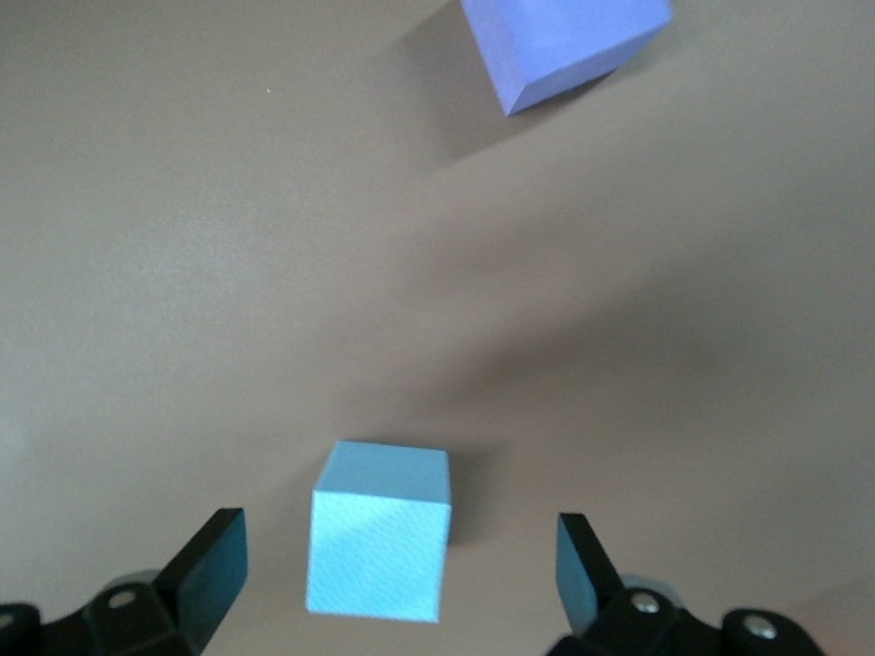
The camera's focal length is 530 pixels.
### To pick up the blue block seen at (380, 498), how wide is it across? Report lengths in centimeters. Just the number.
6.0

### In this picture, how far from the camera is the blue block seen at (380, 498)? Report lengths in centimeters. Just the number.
22.6

